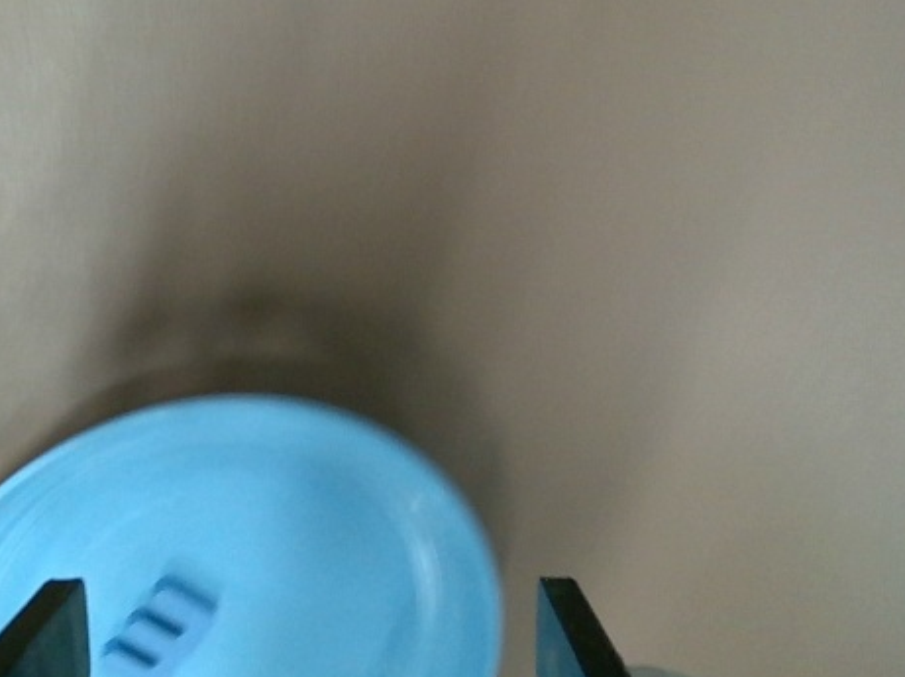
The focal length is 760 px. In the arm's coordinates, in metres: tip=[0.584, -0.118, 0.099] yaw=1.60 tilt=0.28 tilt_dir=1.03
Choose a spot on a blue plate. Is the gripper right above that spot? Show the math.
Blue plate: at (319, 475)
Spot straight below the gripper: (267, 437)
Offset right in the picture ≈ 0.017 m
Offset up in the picture ≈ -0.019 m
Picture right, in the arm's axes = (cos(yaw), sin(yaw)) = (cos(1.60), sin(1.60)) = (-0.029, 1.000)
Picture up, in the arm's axes = (-sin(yaw), cos(yaw)) = (-1.000, -0.029)
Move = offset right * picture right + offset up * picture up = 0.017 * (-0.029, 1.000) + (-0.019) * (-1.000, -0.029) = (0.019, 0.018) m
Target = tip + move = (0.584, -0.118) + (0.019, 0.018) = (0.603, -0.100) m
Distance to move = sqrt(0.019^2 + 0.018^2) = 0.026 m
Lined up (within 0.02 m)? 0.026 >= 0.02, so no
